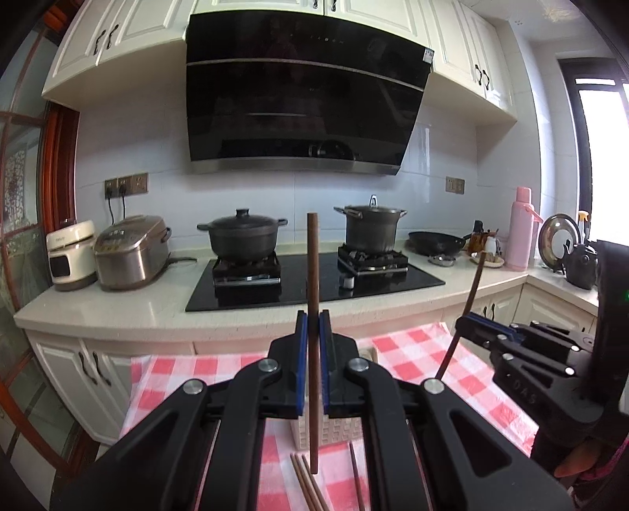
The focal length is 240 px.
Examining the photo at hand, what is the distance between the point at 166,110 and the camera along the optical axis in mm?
789

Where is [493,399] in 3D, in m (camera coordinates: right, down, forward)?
(0.381, 0.299, 0.342)

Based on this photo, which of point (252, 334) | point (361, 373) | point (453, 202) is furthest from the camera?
point (453, 202)

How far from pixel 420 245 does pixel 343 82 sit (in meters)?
0.798

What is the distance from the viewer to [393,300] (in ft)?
2.085

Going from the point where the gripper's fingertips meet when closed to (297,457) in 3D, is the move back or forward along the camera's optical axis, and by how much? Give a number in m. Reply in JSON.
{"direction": "forward", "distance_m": 0.154}

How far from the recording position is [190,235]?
988 mm

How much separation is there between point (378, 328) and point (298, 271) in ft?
1.164

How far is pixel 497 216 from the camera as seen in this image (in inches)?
46.88

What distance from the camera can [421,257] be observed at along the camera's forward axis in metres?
1.057

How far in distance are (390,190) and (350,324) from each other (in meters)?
0.842

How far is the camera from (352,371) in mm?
72

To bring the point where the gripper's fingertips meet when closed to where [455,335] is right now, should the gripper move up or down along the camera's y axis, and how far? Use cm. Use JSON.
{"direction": "down", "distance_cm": 3.2}

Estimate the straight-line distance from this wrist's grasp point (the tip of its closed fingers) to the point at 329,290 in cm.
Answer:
56.5

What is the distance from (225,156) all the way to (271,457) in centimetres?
93.1

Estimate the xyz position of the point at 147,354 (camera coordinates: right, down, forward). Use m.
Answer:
(-0.430, 0.248, 0.487)

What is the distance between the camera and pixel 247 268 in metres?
0.732

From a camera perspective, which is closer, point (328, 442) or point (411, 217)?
point (328, 442)

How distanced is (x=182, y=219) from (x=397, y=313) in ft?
3.074

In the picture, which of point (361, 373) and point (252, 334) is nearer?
point (361, 373)

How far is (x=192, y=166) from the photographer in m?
0.824

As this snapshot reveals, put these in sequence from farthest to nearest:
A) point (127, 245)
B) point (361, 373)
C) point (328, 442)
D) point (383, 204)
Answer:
point (383, 204), point (127, 245), point (328, 442), point (361, 373)

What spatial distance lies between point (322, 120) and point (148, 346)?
930 mm

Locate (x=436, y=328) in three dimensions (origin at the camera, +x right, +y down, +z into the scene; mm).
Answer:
(373, 210, 648)

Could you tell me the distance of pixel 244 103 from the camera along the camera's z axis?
0.696 metres

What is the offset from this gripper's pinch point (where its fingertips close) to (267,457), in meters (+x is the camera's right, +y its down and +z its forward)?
(-0.072, 0.278, 0.152)
